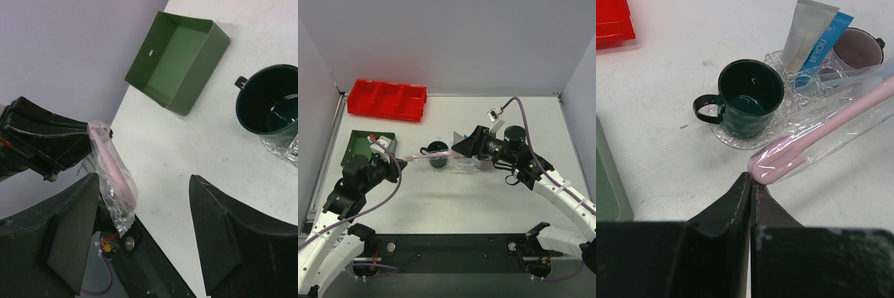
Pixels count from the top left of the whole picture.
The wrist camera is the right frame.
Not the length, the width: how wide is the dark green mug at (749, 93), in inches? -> 3.3 inches
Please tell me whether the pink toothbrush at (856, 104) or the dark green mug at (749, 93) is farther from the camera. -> the dark green mug
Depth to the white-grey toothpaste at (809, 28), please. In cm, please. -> 29.6 centimeters
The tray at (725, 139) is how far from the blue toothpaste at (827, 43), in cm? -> 20.1 centimeters
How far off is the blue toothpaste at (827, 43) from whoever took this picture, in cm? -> 34.0 centimeters
